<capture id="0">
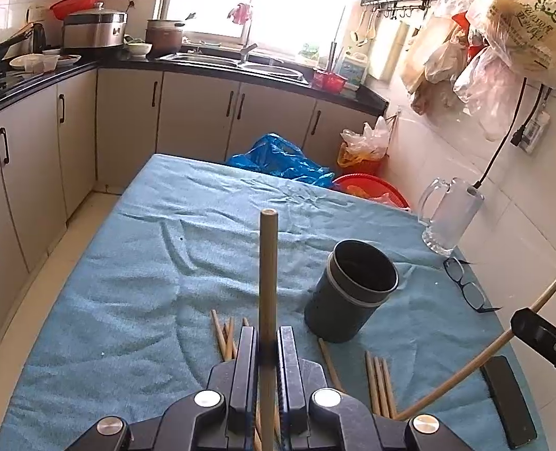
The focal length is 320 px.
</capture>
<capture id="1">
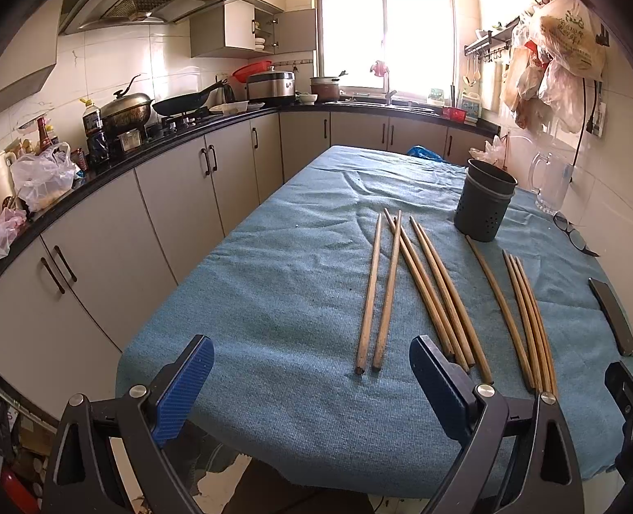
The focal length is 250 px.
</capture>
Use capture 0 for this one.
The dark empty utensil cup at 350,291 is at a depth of 0.31 metres.
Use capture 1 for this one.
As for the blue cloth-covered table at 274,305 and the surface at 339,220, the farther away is the surface at 339,220.
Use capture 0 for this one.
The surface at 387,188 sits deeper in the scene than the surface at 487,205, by 0.36 metres.
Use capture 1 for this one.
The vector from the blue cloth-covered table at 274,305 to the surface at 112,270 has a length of 0.75 metres.
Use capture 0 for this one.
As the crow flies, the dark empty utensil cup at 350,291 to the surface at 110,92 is 1.54 metres.
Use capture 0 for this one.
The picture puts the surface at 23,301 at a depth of 0.96 metres.
